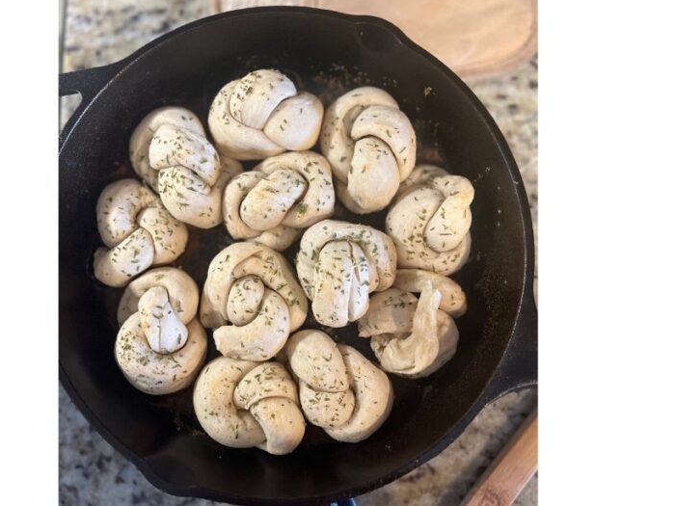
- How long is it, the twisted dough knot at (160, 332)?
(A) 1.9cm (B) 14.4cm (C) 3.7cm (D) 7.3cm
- D
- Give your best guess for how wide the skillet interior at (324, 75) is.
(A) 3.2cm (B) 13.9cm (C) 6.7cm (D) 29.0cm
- D
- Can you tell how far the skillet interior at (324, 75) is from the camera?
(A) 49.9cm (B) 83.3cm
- A
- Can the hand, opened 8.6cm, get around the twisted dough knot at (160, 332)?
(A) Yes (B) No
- A
